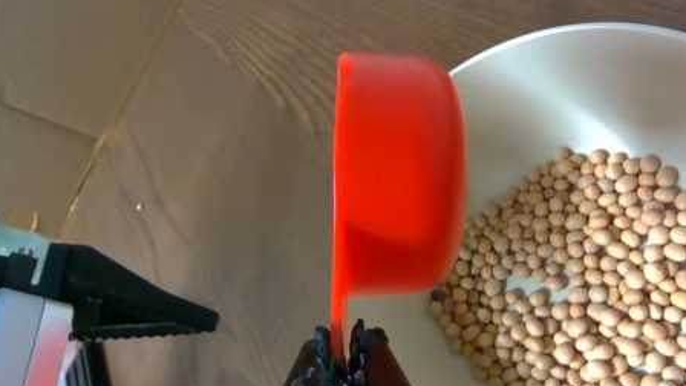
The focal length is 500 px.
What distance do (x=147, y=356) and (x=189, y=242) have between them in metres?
0.130

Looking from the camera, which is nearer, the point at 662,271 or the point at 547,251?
the point at 662,271

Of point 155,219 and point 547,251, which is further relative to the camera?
point 155,219

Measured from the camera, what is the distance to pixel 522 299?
0.218m

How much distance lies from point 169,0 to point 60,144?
304 mm

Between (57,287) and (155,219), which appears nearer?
(57,287)

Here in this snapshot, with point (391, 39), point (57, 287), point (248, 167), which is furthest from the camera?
point (248, 167)

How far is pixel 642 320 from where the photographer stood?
7.18 inches

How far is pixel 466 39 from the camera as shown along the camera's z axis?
0.349 metres

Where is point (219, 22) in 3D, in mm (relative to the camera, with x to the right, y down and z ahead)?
(-166, -230, 667)

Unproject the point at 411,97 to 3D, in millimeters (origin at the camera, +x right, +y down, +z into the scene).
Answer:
(14, -19, 100)

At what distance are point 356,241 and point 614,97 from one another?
14.8 centimetres

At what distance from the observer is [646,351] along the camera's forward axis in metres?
0.180

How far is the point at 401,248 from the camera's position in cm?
9.6

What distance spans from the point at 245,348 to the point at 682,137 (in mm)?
344

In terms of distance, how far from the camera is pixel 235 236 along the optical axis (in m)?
0.478

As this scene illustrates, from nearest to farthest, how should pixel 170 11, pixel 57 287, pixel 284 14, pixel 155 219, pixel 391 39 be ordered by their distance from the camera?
pixel 57 287 → pixel 391 39 → pixel 284 14 → pixel 155 219 → pixel 170 11

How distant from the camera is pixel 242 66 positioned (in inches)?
22.77

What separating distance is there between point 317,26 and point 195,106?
0.230m

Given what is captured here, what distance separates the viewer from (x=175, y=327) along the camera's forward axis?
0.248m

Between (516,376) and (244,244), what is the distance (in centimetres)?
30.5

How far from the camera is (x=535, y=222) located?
220 millimetres

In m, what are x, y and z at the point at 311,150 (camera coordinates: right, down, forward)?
(-0.027, -0.037, 0.434)
